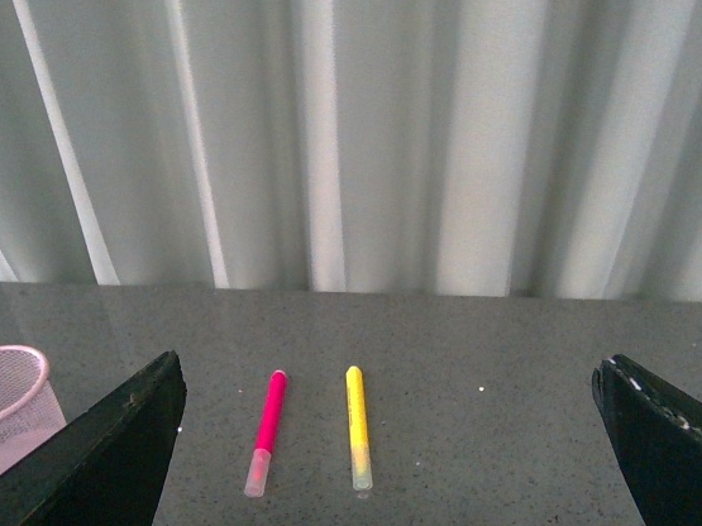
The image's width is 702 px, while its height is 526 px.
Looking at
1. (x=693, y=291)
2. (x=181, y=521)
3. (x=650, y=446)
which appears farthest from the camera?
(x=693, y=291)

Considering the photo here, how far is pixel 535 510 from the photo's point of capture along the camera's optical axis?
1.274ft

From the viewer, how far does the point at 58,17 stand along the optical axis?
1.620 feet

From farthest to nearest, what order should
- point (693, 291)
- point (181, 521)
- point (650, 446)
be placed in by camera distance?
point (693, 291) > point (181, 521) > point (650, 446)

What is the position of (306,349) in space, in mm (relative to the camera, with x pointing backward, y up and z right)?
(-554, -95, -49)

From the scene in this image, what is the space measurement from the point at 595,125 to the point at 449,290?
0.26m

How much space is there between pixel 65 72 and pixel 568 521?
2.046 ft

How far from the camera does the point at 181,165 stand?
631 millimetres

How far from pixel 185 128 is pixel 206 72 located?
2.85 inches

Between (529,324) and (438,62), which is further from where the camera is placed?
(529,324)

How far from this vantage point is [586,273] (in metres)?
0.63

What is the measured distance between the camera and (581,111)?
55.8 centimetres

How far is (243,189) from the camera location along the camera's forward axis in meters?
0.60

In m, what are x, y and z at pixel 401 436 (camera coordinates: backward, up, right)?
(-0.449, -0.154, 0.045)

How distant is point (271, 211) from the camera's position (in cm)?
64.1

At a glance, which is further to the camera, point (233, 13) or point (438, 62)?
point (438, 62)

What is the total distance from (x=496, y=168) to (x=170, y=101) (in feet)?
1.26

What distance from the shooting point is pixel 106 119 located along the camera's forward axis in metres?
0.56

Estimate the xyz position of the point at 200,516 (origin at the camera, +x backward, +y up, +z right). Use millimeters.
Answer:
(-383, -194, -115)

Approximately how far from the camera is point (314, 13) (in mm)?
483

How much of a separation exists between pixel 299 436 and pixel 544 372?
25.9 centimetres

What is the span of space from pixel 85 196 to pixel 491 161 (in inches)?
18.63

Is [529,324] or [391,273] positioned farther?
[391,273]
